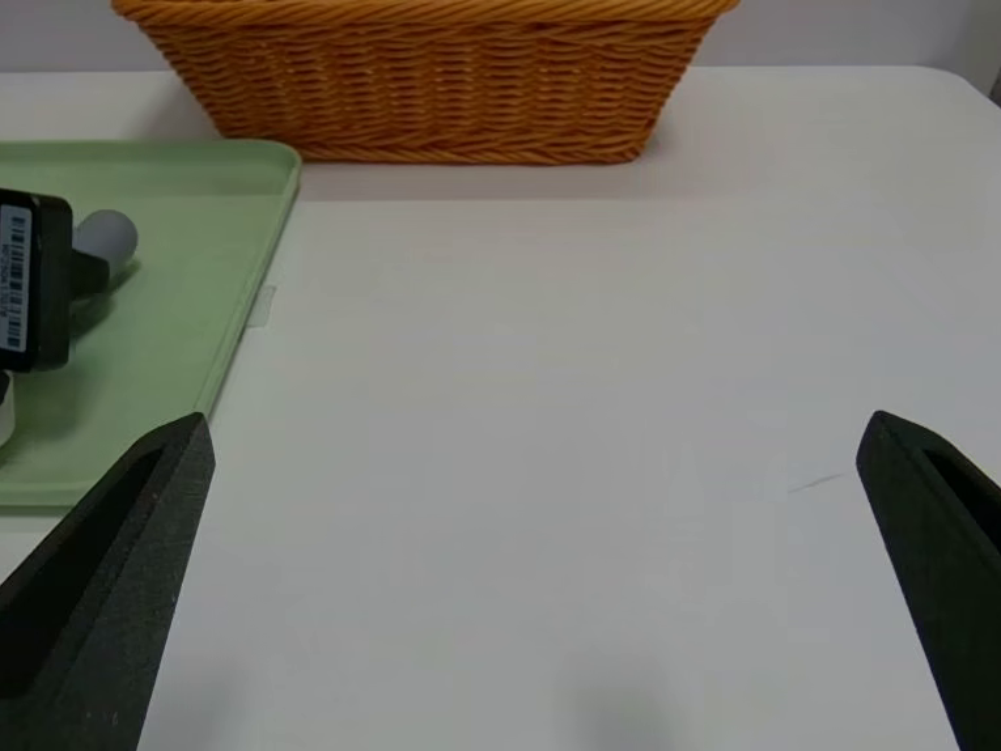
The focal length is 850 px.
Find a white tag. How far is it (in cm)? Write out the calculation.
Position in the image: (13, 213)
Edge pixels: (9, 349), (16, 205)
Span in pixels = √((16 - 9)² + (349 - 205)²) = 144 px
Actual span ≈ 4.1 cm
Depth = focal length · actual span / span in pixels = 850 · 4.1 / 144 = 24.2 cm
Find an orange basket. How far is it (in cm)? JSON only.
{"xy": [363, 80], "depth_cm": 41.0}
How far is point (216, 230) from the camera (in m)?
0.394
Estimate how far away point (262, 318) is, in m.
0.341
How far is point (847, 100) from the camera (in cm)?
51.1
